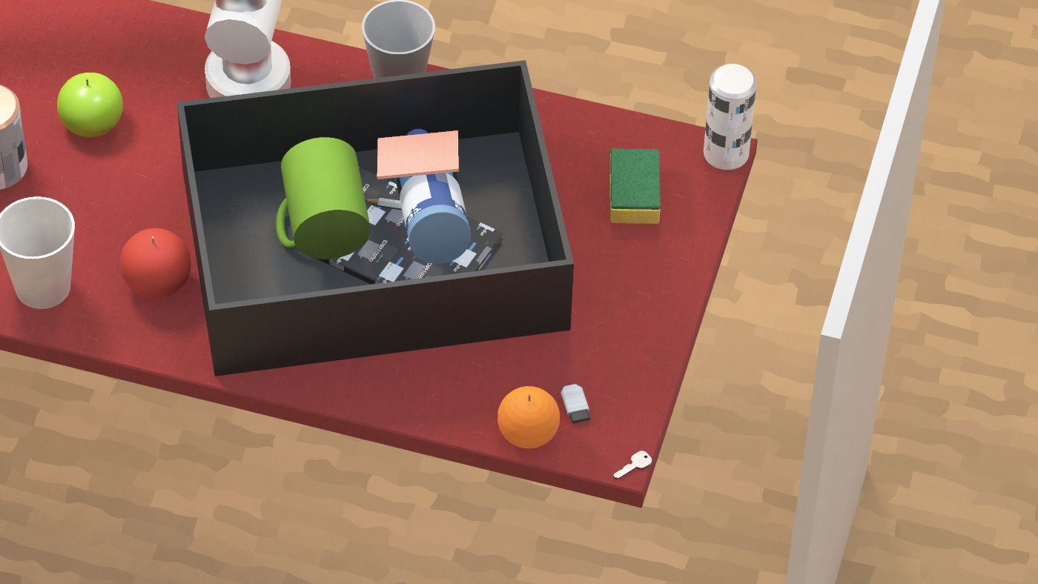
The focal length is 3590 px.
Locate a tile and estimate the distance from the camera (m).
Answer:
[417, 155], 4.036 m

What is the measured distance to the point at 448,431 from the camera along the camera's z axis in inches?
154.65

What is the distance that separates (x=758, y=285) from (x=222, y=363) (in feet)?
3.598

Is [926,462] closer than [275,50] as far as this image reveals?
No

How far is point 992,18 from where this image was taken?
5137 millimetres

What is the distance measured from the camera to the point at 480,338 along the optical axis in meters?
3.999

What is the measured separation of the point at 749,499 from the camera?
4618 millimetres

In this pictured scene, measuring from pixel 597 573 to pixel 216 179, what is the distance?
2.549 feet

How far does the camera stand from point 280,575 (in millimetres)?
4533

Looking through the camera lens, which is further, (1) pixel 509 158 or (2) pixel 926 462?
(2) pixel 926 462

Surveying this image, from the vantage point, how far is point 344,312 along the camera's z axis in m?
3.918

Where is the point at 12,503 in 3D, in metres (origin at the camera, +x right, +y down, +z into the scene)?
(-0.647, 0.271, 4.593)

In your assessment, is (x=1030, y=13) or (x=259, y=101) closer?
(x=259, y=101)

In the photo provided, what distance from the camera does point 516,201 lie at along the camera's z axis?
4125 mm

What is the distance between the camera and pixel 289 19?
5.111 metres

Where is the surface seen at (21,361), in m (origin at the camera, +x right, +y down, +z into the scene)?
(-0.656, 0.091, 4.732)

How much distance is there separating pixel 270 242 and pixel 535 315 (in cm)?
32.6

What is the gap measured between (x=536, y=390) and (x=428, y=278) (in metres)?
0.170
